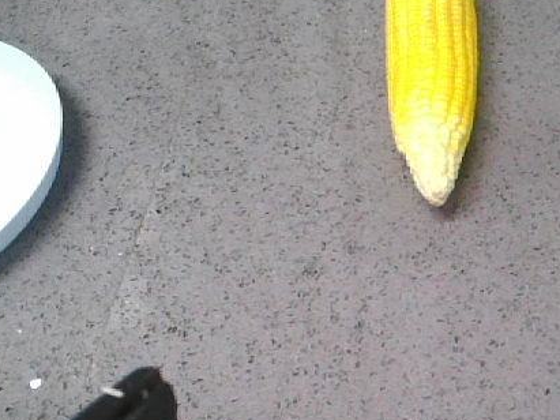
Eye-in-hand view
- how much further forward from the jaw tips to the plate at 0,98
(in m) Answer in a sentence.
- The forward offset of the plate at 0,98 from the gripper's fingertips along the gripper's axis is 0.27 m.
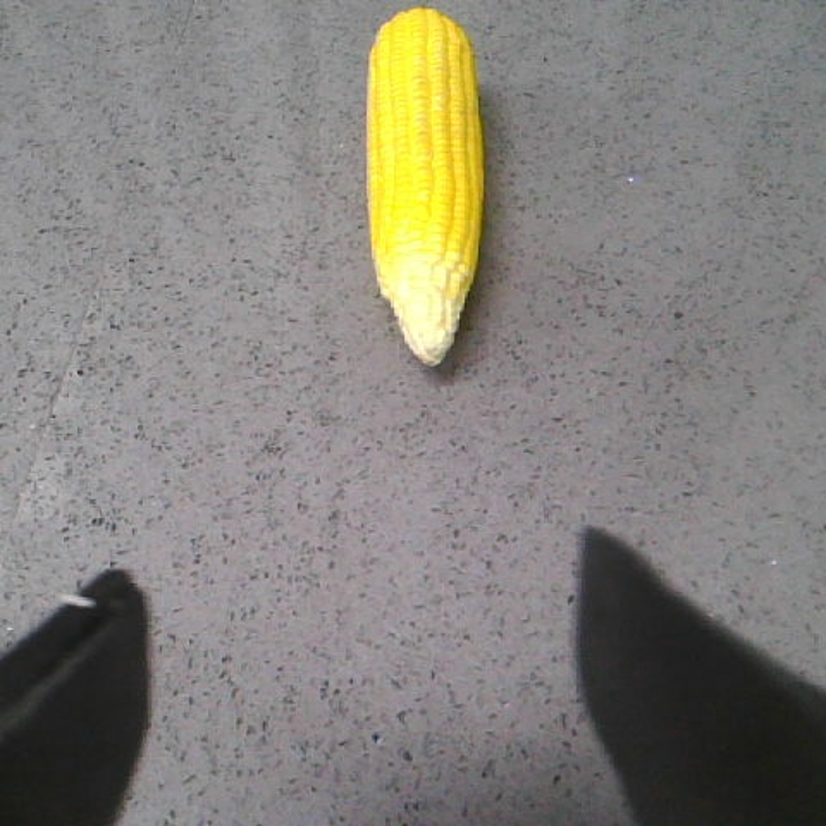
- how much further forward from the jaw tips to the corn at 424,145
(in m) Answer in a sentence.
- The forward offset of the corn at 424,145 from the gripper's fingertips along the gripper's axis is 0.25 m.
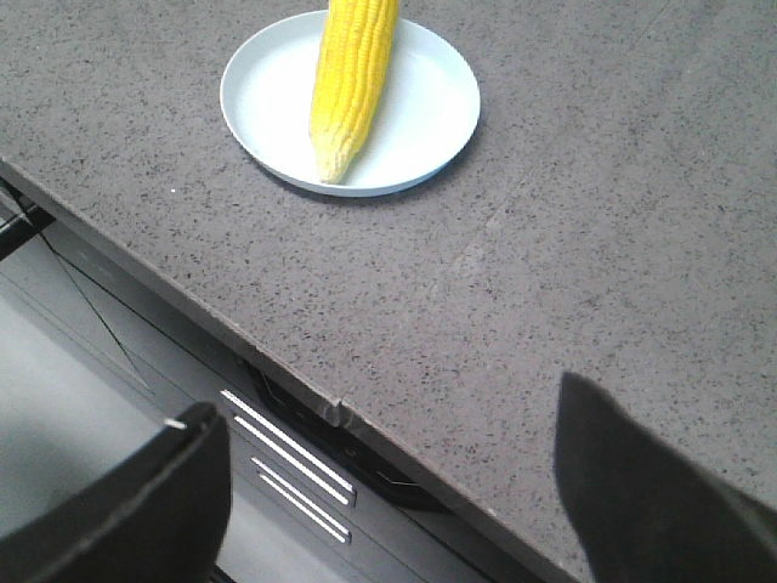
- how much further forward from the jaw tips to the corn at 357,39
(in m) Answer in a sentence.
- The forward offset of the corn at 357,39 from the gripper's fingertips along the gripper's axis is 0.34 m.
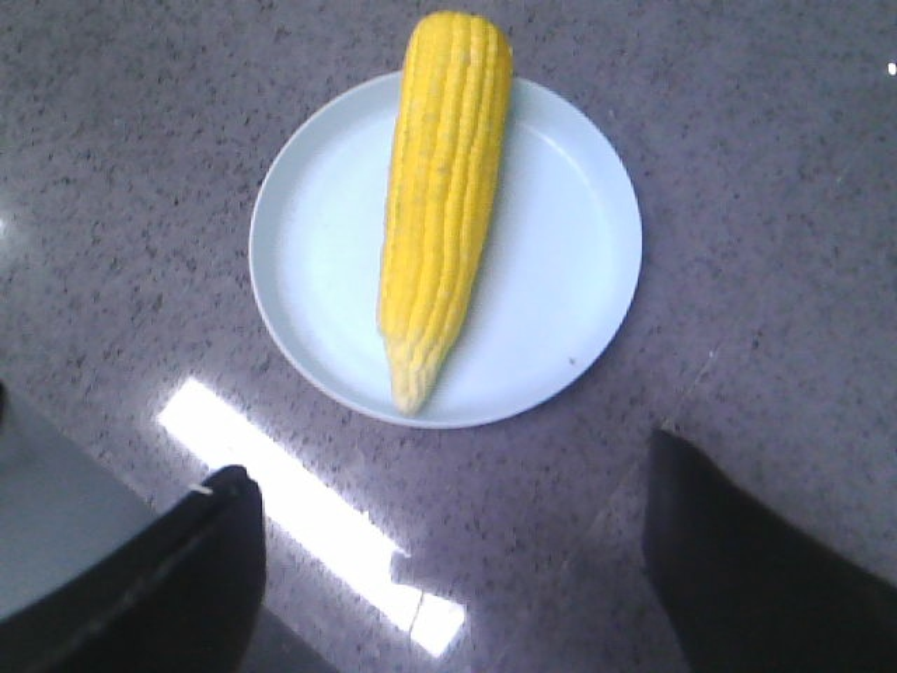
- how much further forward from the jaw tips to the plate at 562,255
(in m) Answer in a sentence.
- The forward offset of the plate at 562,255 from the gripper's fingertips along the gripper's axis is 0.23 m.
